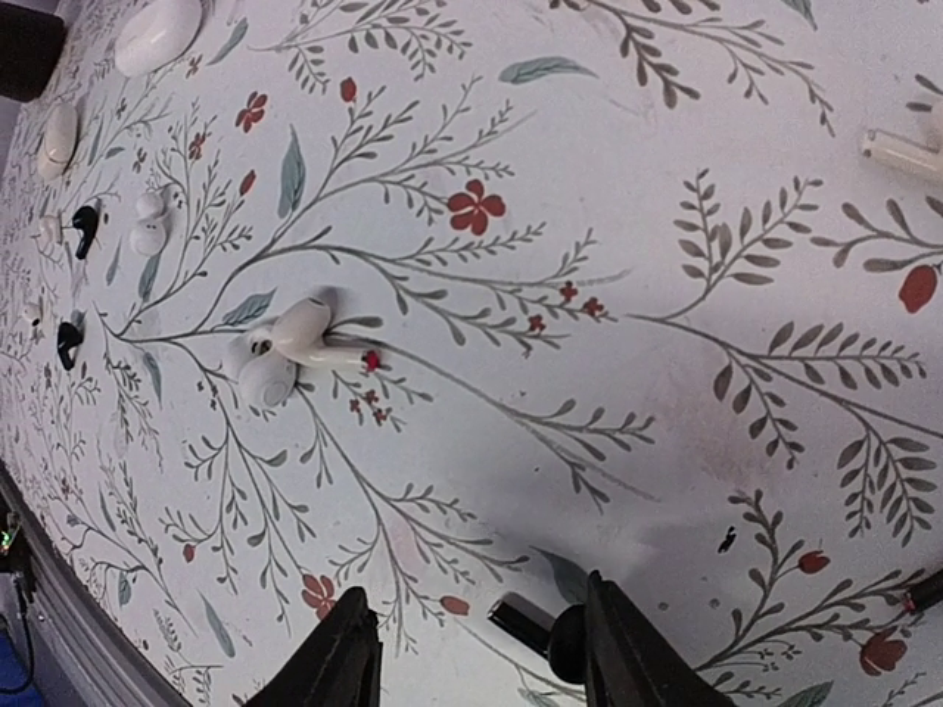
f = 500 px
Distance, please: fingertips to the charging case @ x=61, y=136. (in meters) The charging case @ x=61, y=136 is 0.369 m away.
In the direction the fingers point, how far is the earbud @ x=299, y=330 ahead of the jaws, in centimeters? 5.5 cm in the pointing direction.
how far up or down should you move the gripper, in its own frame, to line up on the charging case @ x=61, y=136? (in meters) You'd move 0.117 m up.
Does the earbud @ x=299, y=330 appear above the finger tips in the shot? Yes.
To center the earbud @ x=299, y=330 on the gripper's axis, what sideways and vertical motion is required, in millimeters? You'd move 47 mm to the left and 38 mm up.
